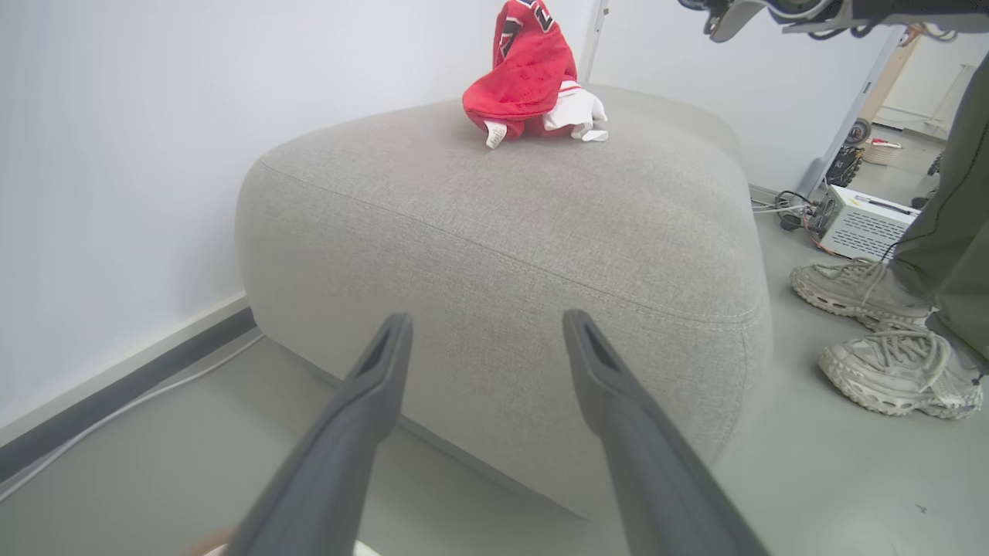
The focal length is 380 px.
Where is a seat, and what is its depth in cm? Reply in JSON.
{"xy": [502, 216], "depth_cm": 31.3}
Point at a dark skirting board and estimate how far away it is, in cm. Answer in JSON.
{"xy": [120, 391], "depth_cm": 49.0}
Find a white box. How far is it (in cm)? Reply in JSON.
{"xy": [861, 225], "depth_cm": 109.7}
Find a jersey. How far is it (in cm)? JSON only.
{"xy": [525, 70], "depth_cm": 38.9}
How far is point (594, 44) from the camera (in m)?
1.53
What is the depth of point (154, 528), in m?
0.38
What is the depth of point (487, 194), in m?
0.33
